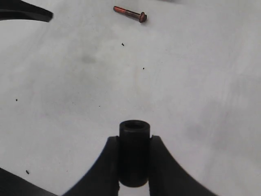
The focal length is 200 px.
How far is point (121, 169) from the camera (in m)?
0.09
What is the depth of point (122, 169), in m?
0.09
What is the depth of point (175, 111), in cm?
35.5
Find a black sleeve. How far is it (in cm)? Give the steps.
Position in the image: (134, 157)
Endpoints: (134, 120), (134, 187)
Span in pixels = 187 − 120 = 67 px
Actual span ≈ 3.6 cm
Depth = focal length × actual span ÷ span in pixels = 200 × 3.6 ÷ 67 = 10.7 cm
